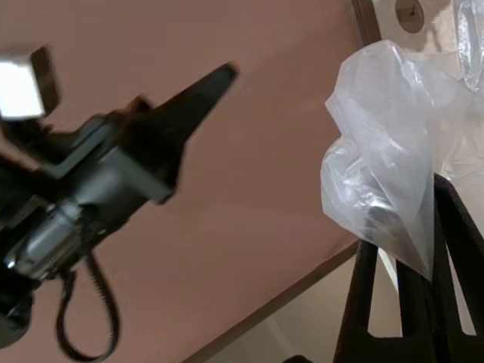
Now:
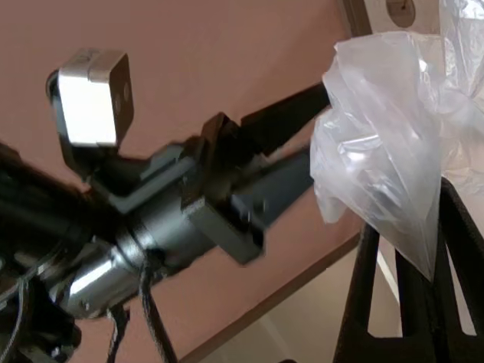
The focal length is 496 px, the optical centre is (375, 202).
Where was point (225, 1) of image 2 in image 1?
[240, 6]
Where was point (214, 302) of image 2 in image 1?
[224, 299]
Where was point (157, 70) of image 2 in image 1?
[174, 70]
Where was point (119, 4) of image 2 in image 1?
[140, 6]
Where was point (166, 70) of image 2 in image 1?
[183, 71]
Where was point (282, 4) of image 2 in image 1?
[295, 9]
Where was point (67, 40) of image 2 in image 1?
[90, 40]
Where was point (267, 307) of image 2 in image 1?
[276, 306]
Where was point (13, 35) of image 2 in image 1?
[39, 35]
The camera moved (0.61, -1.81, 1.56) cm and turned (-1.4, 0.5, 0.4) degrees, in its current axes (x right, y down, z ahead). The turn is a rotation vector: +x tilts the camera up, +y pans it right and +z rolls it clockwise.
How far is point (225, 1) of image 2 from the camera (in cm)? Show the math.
Match in image 1: (240, 6)
Lens distortion: small
Corrected for the turn = (240, 6) rotated by (1.4, -0.5, -0.4) degrees = (233, -8)
Shift in y = -8 - 1 = -9 px, too small to triangulate
Estimated depth ≈ 65.2 cm
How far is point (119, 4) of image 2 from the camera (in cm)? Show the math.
Match in image 1: (140, 6)
Lens distortion: small
Corrected for the turn = (140, 6) rotated by (1.4, -0.5, -0.4) degrees = (131, -7)
Shift in x = 131 - 119 = 12 px
Pixels from centre = 131 - 375 = -244 px
Depth = (focal length × move right - pixels from centre × move ahead) / shift = (496 × 0.61 - (-244) × 1.56) / 12 = (302.56 - (-380.64)) / 12 = 683.2 / 12 = 56.9 cm
